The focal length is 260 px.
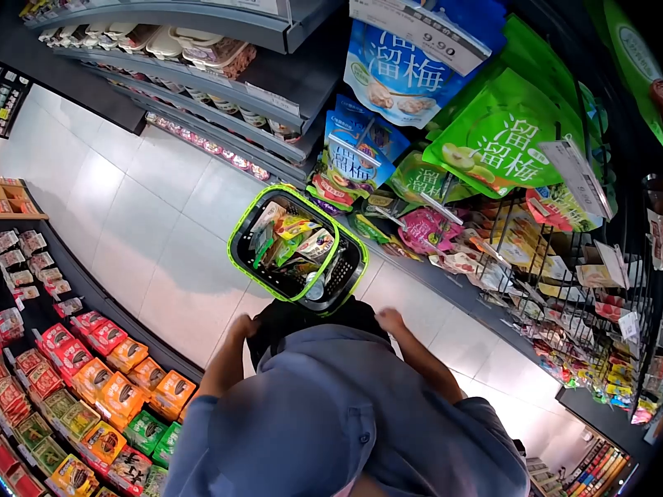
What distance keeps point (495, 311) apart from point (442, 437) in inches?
53.31

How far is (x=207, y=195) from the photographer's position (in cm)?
131.9

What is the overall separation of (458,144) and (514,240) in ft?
1.264

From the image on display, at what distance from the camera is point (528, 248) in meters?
0.532

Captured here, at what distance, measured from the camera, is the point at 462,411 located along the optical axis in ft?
0.856

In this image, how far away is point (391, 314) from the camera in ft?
2.325

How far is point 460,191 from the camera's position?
52.2cm

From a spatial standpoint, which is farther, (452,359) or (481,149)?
(452,359)

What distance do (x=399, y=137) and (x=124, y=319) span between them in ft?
5.897

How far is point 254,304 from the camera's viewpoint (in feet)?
4.472

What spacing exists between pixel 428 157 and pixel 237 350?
0.541 m

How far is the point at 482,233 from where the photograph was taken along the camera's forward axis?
0.728 m

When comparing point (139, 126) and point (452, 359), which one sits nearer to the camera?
point (139, 126)

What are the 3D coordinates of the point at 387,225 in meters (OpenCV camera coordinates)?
(0.282, -0.116, 1.252)

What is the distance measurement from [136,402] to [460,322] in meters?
1.935

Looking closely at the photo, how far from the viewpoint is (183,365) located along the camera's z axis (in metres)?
1.226

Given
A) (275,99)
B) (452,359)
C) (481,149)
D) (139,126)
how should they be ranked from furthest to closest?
1. (452,359)
2. (139,126)
3. (275,99)
4. (481,149)

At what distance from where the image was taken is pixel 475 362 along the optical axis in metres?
1.511

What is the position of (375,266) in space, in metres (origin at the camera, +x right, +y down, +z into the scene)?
(0.249, 0.100, 1.434)

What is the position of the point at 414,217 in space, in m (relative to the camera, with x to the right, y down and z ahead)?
(0.293, -0.108, 0.858)

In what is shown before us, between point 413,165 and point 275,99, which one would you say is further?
point 413,165

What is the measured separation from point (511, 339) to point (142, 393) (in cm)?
225.4

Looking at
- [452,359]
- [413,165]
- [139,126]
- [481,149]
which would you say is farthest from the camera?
[452,359]
